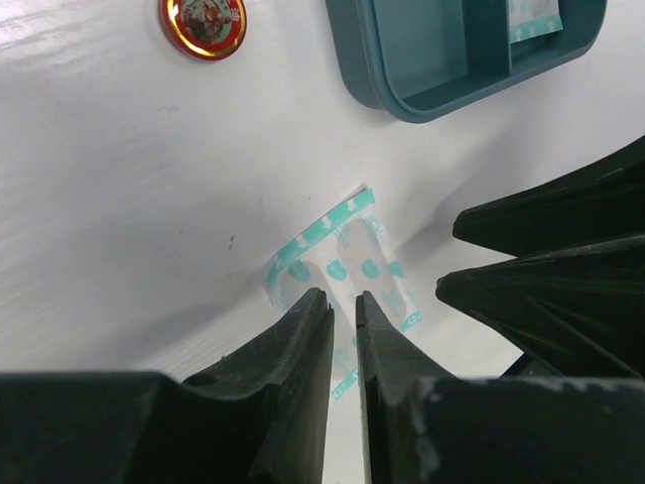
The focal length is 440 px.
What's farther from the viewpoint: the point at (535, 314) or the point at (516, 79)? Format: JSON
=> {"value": "point at (516, 79)"}
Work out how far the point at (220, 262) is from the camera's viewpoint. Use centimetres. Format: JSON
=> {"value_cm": 16.8}
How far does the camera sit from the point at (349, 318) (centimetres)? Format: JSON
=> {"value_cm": 21.1}
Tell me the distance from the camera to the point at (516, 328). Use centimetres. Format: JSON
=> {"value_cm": 17.3}
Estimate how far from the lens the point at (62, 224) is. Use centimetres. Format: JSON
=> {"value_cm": 13.7}
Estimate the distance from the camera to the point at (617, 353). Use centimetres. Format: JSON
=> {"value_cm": 15.3}
